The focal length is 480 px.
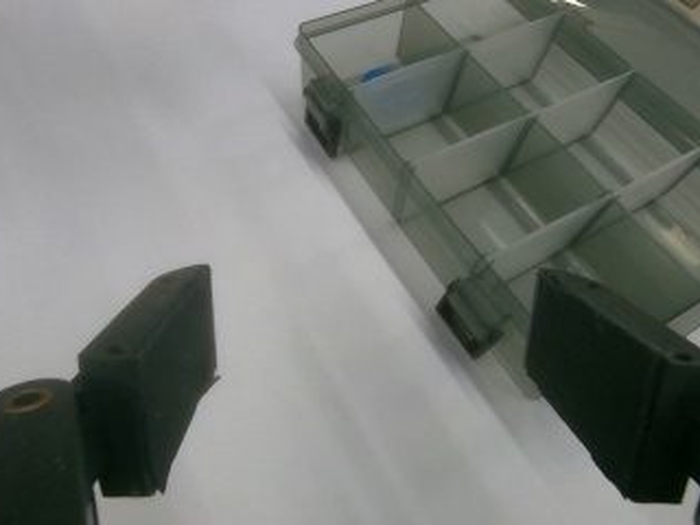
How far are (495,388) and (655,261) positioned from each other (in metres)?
0.078

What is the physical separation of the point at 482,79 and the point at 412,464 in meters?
0.171

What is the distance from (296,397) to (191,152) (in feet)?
0.438

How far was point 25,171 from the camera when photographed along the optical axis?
0.220 m

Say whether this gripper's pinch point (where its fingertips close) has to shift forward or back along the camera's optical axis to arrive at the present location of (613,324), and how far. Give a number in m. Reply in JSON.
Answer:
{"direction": "back", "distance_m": 0.038}

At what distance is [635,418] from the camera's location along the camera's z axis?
2.77 inches

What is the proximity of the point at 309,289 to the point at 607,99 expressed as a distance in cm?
16.8

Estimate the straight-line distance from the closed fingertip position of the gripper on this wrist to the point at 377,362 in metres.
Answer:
0.084

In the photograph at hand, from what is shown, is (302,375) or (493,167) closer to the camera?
(302,375)

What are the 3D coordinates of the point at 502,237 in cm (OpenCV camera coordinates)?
(7.0, -1.2, 22.4)

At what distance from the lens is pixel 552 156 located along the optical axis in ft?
0.688

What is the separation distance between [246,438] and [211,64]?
0.206 metres

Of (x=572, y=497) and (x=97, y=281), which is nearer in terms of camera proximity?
(x=572, y=497)

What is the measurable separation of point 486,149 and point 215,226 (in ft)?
0.410

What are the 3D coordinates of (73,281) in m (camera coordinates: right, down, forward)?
(-0.118, 0.008, 0.195)

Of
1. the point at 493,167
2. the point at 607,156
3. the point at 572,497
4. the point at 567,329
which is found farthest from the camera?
the point at 607,156

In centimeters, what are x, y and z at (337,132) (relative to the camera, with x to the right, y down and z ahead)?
(-0.6, -6.1, 22.2)

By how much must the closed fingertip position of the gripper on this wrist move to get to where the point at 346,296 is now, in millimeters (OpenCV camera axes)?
(-5, 6, 90)

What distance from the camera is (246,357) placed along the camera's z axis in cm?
18.6

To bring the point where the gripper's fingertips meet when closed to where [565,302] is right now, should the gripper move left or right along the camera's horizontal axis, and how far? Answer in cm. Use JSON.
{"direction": "right", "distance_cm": 3.4}

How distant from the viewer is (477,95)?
0.232 meters

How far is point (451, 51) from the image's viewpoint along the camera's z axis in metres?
0.234

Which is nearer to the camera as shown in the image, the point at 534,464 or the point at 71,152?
the point at 534,464

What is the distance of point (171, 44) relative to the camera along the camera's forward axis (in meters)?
0.273

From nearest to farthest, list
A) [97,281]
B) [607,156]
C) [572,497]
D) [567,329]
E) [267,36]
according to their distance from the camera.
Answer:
1. [567,329]
2. [572,497]
3. [97,281]
4. [607,156]
5. [267,36]

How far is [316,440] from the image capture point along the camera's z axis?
173 mm

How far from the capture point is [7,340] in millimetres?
181
